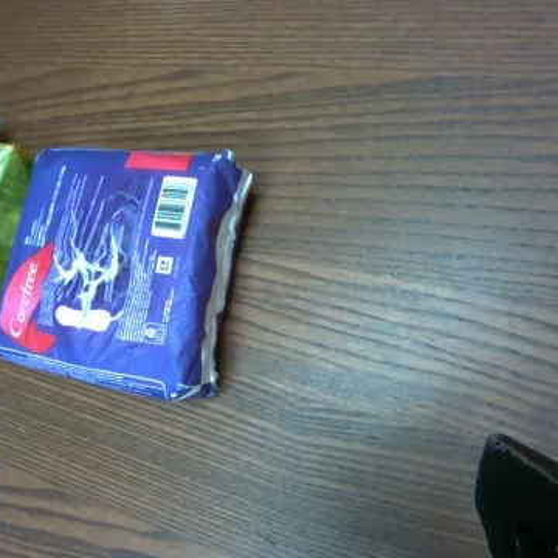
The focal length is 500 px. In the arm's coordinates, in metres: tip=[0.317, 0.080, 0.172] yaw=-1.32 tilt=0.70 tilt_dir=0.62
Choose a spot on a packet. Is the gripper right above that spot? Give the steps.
Packet: at (120, 264)
Spot straight below the gripper: (334, 414)
Error right in the picture ≈ -0.099 m
Error up in the picture ≈ 0.075 m
Picture right, in the arm's axes = (cos(yaw), sin(yaw)) = (cos(-1.32), sin(-1.32)) = (0.248, -0.969)
Picture up, in the arm's axes = (-sin(yaw), cos(yaw)) = (0.969, 0.248)
Move = error right * picture right + error up * picture up = -0.099 * (0.248, -0.969) + 0.075 * (0.969, 0.248) = (0.048, 0.115) m
Target = tip + move = (0.317, 0.080) + (0.048, 0.115) = (0.365, 0.195) m
Length of the move = sqrt(0.048^2 + 0.115^2) = 0.125 m
Lined up (within 0.02 m)? 0.125 >= 0.02, so no
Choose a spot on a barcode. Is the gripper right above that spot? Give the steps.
Barcode: at (179, 186)
Spot straight below the gripper: (334, 414)
Error right in the picture ≈ -0.068 m
Error up in the picture ≈ 0.113 m
Picture right, in the arm's axes = (cos(yaw), sin(yaw)) = (cos(-1.32), sin(-1.32)) = (0.248, -0.969)
Picture up, in the arm's axes = (-sin(yaw), cos(yaw)) = (0.969, 0.248)
Move = error right * picture right + error up * picture up = -0.068 * (0.248, -0.969) + 0.113 * (0.969, 0.248) = (0.093, 0.094) m
Target = tip + move = (0.317, 0.080) + (0.093, 0.094) = (0.410, 0.174) m
Length of the move = sqrt(0.093^2 + 0.094^2) = 0.132 m
Lined up (within 0.02 m)? 0.132 >= 0.02, so no
